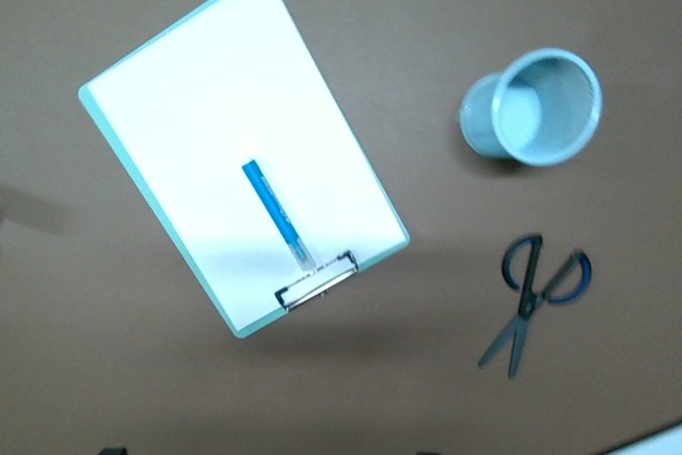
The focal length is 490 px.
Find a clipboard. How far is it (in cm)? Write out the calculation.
Pixel: (225, 94)
Opposite edges: (169, 28), (323, 294)
Size in the image = sqrt((323 - 169)^2 + (294 - 28)^2) = 307 px
Actual size ≈ 30.8 cm
Depth = focal length * actual size / size in the image = 490 * 30.8 / 307 = 49.2 cm
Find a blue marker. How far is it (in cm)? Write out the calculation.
Pixel: (253, 173)
Opposite edges: (248, 163), (310, 269)
Size in the image = sqrt((310 - 248)^2 + (269 - 163)^2) = 123 px
Actual size ≈ 12.7 cm
Depth = focal length * actual size / size in the image = 490 * 12.7 / 123 = 50.6 cm
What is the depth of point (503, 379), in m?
0.558
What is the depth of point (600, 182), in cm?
50.6
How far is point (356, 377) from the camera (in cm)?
56.0
